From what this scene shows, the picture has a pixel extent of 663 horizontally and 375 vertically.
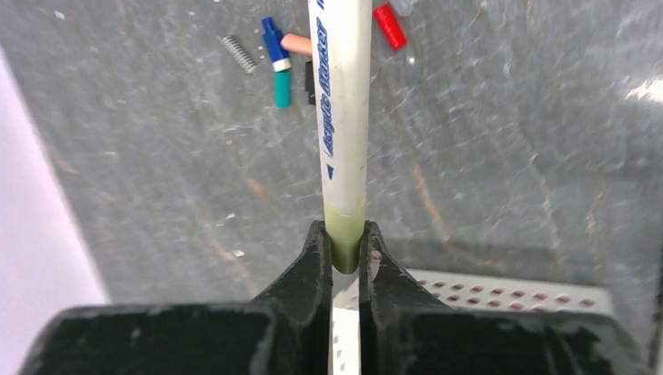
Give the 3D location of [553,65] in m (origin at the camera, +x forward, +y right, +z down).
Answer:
(0.233, 0.139, -0.076)

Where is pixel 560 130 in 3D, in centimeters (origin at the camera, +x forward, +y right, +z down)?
(24.4, 15.0, -3.7)

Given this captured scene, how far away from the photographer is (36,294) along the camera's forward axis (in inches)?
23.23

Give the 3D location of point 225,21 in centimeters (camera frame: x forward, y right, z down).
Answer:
(33.7, -9.1, -14.3)

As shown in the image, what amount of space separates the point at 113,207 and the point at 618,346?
0.593m

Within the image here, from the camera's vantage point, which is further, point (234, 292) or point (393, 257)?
point (234, 292)

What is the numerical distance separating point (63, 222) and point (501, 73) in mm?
643

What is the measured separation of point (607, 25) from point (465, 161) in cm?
11.9

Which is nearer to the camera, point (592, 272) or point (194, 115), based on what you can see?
point (592, 272)

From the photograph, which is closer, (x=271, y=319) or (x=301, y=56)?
(x=271, y=319)

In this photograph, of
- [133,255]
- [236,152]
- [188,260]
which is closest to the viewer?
[236,152]

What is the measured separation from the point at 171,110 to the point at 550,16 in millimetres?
352

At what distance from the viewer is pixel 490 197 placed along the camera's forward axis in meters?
0.284

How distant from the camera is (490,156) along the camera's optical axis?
273 millimetres

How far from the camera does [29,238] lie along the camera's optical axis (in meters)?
0.579

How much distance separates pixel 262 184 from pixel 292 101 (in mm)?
95

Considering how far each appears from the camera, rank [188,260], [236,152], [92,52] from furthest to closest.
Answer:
[188,260] > [92,52] > [236,152]

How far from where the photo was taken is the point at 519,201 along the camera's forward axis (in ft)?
0.901

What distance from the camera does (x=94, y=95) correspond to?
0.461 metres

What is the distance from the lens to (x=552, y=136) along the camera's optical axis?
24.8 cm

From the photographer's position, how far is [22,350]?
57.9 cm

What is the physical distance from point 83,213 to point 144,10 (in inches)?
13.44

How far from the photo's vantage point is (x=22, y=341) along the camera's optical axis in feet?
1.904
